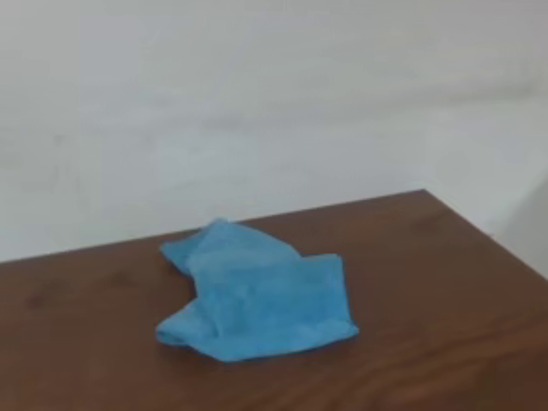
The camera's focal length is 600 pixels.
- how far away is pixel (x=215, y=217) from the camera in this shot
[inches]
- approx. 31.9 inches
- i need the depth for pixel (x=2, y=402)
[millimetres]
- approx. 507 millimetres
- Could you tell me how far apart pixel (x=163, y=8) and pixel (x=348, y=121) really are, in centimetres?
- approx. 29.1 centimetres
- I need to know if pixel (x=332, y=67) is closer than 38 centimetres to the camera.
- no
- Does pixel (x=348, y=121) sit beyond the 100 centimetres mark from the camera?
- no
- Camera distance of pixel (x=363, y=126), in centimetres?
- approx. 84.0 centimetres
